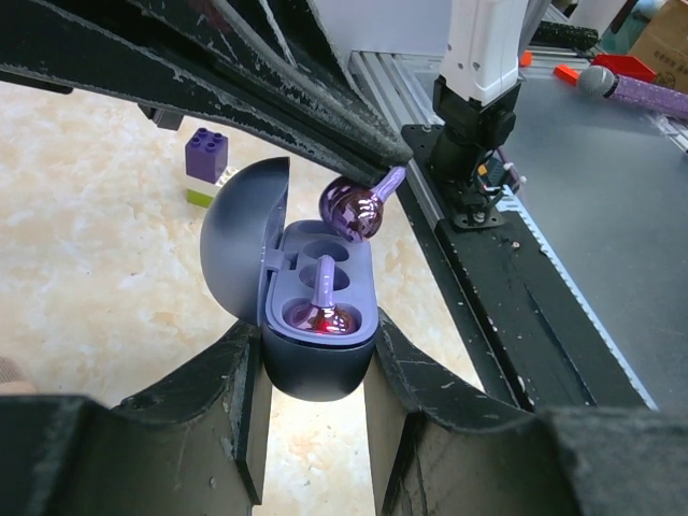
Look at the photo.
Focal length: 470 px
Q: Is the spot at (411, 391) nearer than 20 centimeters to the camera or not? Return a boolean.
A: true
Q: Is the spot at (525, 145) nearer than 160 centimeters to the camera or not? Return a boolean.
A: true
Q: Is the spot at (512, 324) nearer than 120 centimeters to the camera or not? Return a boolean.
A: true
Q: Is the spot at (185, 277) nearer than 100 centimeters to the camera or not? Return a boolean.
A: true
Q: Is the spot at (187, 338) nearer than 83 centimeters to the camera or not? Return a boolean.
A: true
